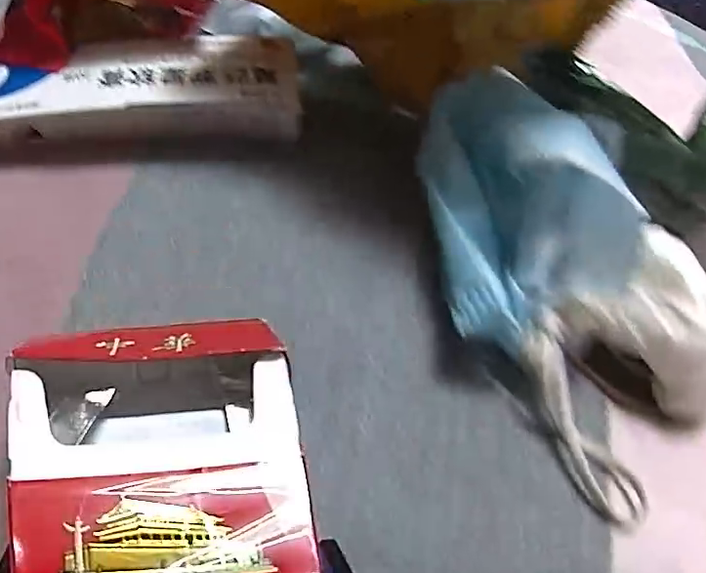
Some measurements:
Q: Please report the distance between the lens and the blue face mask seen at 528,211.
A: Looks like 15.7 cm.
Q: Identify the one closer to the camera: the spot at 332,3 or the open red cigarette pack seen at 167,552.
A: The nearer one is the open red cigarette pack seen at 167,552.
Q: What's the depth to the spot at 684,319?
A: That's 14.8 cm.
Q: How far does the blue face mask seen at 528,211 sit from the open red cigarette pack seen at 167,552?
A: Approximately 12.2 cm.
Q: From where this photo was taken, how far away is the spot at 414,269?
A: Approximately 17.6 cm.
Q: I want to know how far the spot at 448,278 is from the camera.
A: Looks like 15.9 cm.
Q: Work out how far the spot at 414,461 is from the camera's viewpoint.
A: It's roughly 13.9 cm from the lens.
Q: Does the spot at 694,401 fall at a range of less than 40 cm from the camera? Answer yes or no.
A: Yes
